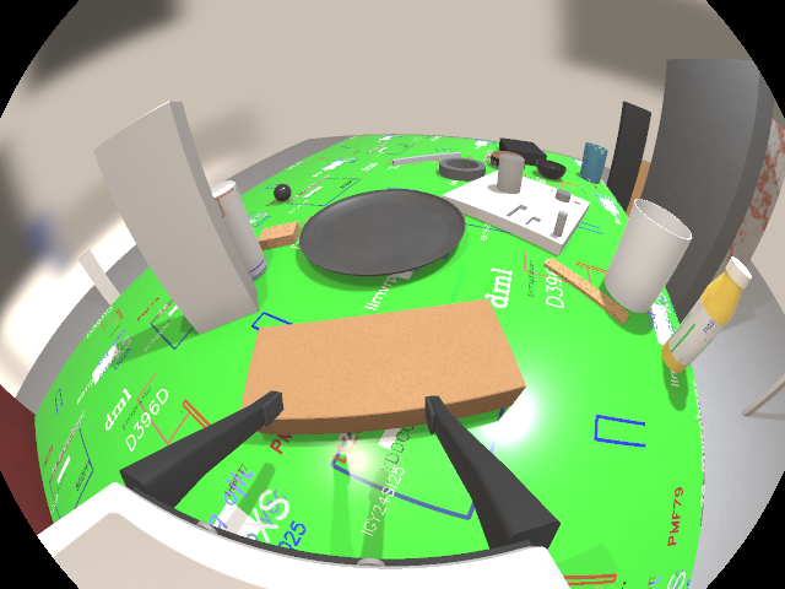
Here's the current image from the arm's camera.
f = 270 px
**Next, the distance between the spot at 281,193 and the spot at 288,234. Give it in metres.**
0.187 metres

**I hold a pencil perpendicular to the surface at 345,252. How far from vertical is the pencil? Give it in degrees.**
0°

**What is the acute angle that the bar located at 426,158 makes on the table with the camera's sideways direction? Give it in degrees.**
16°

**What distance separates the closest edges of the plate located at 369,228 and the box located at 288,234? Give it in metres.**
0.015 metres

